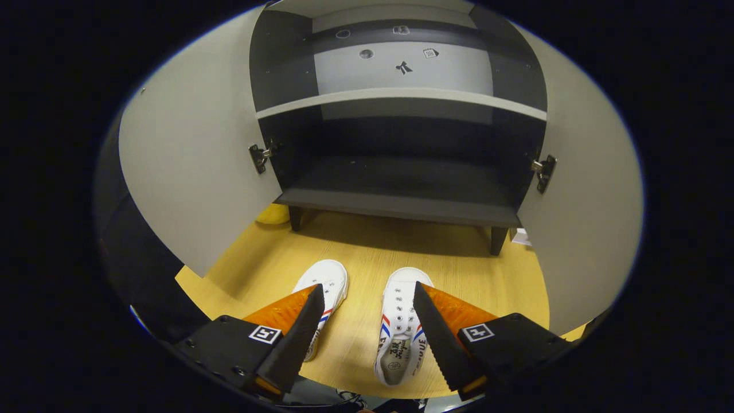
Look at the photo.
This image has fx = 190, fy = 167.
The scene depth at the pale wooden counter at pixel <344, 252> is 14 inches.
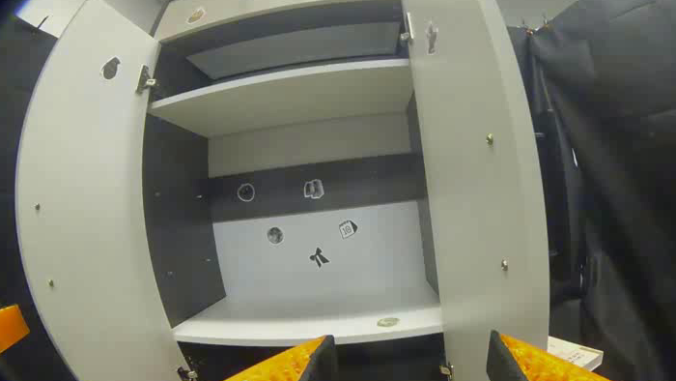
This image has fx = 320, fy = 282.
The scene depth at the surface at <212, 363> is 20 inches.
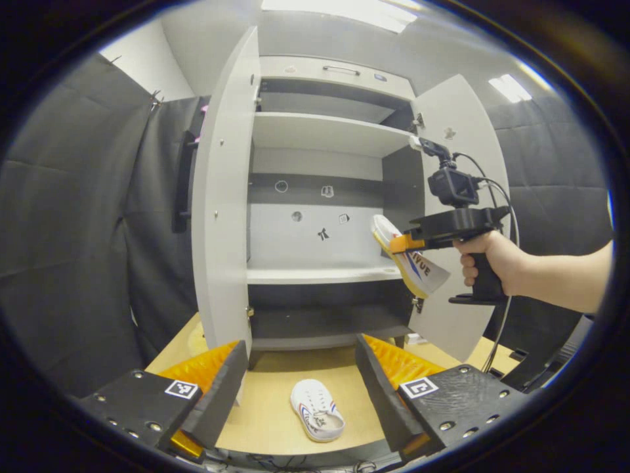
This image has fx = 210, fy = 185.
The scene depth at the surface at <184, 249> is 29 inches.
